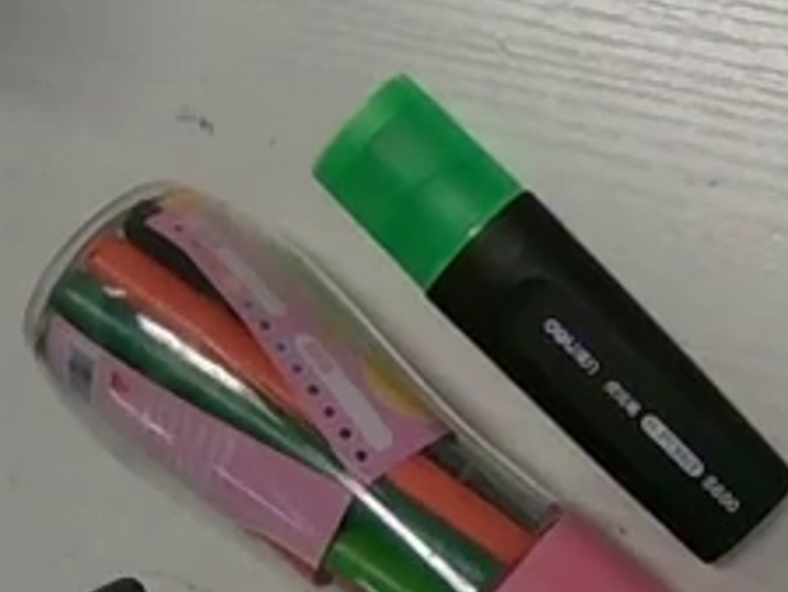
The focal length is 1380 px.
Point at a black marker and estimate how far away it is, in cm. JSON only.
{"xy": [502, 267], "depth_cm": 24.7}
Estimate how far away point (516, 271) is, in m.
0.247
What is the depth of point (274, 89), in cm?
26.7
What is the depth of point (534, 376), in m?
0.251
